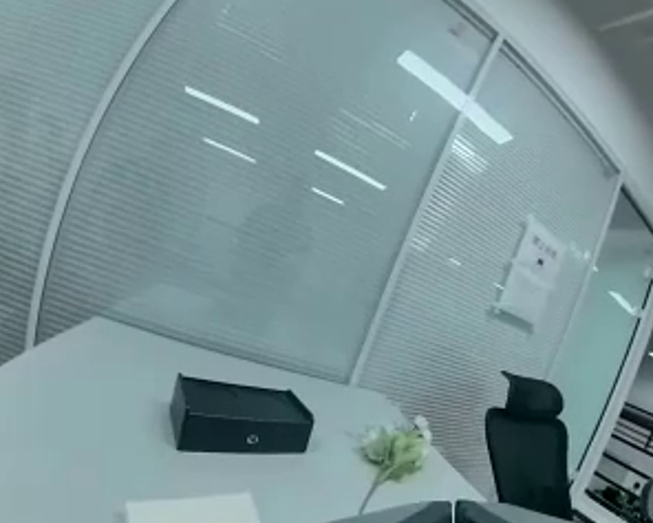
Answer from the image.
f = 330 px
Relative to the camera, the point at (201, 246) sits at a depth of 118 centimeters.
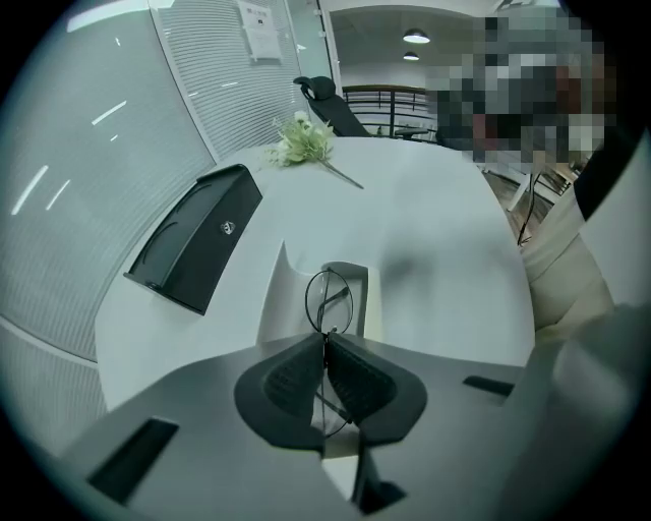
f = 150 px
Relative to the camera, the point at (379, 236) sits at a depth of 20 centimeters.
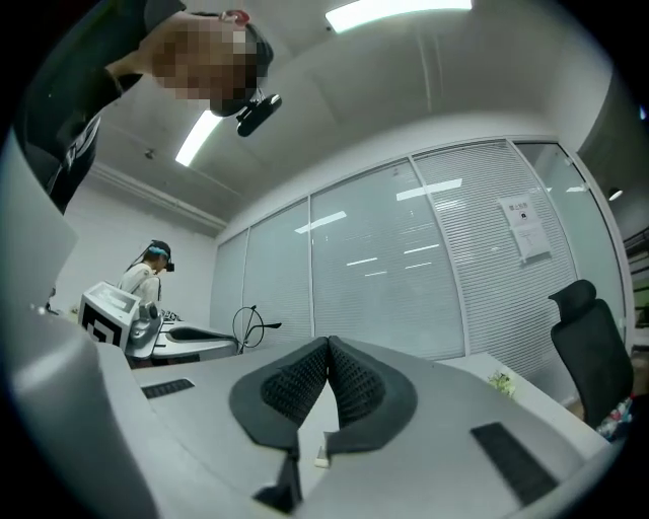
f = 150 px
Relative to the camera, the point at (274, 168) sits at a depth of 250 centimeters.
